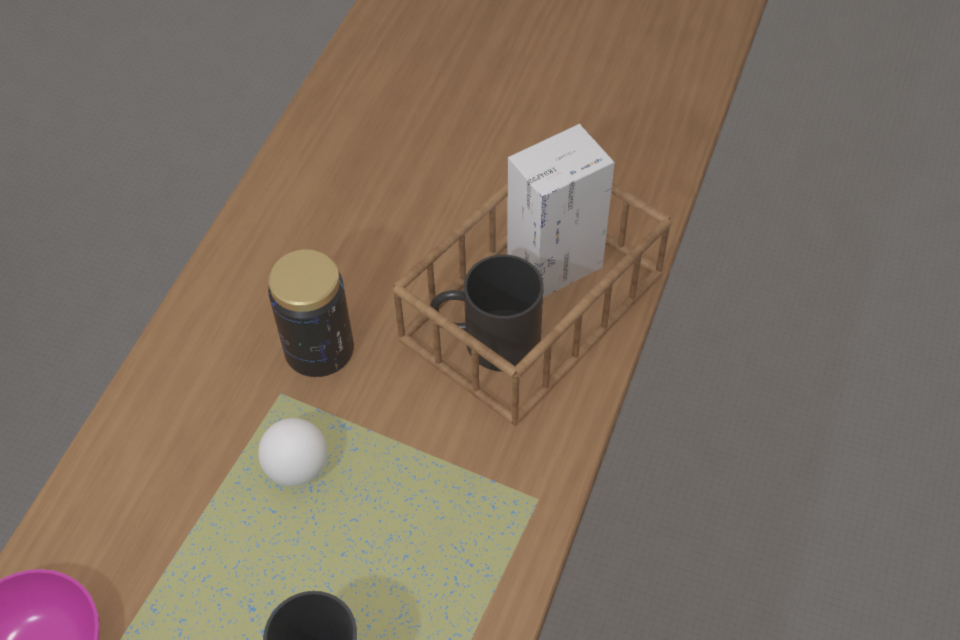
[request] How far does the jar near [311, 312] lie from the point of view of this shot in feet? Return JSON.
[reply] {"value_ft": 3.9}
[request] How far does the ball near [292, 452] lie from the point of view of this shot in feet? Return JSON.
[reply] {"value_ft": 3.8}
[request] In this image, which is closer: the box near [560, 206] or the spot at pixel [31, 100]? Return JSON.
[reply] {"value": "box near [560, 206]"}
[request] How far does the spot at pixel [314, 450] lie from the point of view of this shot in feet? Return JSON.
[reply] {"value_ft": 3.8}
